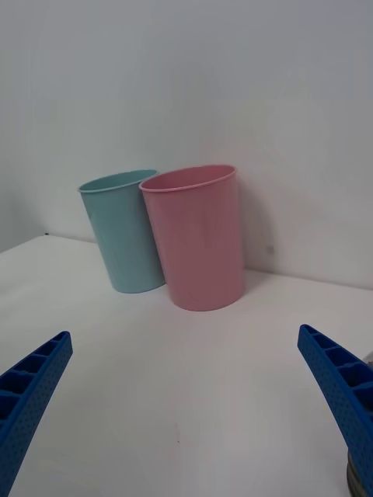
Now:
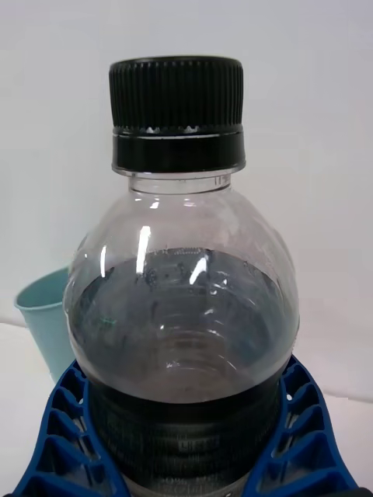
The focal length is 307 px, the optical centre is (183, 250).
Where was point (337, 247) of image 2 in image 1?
[334, 153]
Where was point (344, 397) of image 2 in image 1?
[329, 284]
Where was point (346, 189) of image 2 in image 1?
[344, 103]
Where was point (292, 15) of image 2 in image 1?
out of view
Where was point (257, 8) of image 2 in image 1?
out of view
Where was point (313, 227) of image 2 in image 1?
[316, 136]
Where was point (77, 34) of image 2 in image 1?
out of view
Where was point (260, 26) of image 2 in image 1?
out of view
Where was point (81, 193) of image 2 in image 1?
[132, 113]
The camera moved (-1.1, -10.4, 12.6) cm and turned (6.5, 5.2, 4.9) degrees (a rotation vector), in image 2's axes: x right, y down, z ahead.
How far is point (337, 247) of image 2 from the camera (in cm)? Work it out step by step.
Same point in image 1: (334, 153)
Lens distortion: small
Corrected for the turn = (334, 153) rotated by (-6.5, -5.2, -4.9) degrees = (290, 183)
Parallax in y = 183 - 247 = -64 px
Pixels from centre = 183 - 250 = -67 px
Depth = (focal length · move down - pixels from centre · move ahead) / parallax = (307 · (-10.4) - (-67) · 12.6) / (-64) = (-3192.8 - (-844.2)) / (-64) = -2348.6 / (-64) = 36.7 cm
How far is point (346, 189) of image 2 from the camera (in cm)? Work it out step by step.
Same point in image 1: (344, 103)
Lens distortion: small
Corrected for the turn = (344, 103) rotated by (-6.5, -5.2, -4.9) degrees = (293, 138)
Parallax in x = 293 - 346 = -53 px
Pixels from centre = 293 - 183 = 110 px
Depth = (focal length · move right - pixels from centre · move ahead) / parallax = (307 · (-1.1) - 110 · 12.6) / (-53) = (-337.7 - 1386) / (-53) = -1723.7 / (-53) = 32.5 cm
